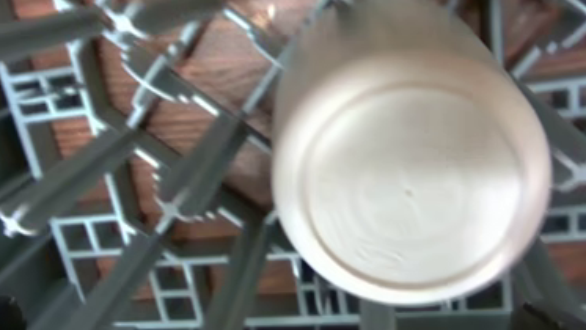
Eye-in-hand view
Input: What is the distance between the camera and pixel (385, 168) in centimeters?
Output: 10.0
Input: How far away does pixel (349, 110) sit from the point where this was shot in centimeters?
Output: 9.7
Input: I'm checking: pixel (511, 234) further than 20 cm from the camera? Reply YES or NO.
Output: NO
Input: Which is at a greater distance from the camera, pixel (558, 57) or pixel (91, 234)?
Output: pixel (91, 234)
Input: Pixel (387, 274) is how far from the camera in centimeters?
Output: 10.8
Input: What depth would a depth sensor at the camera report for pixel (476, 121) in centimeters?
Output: 9.5
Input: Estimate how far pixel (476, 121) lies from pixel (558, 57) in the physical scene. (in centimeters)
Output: 12.2
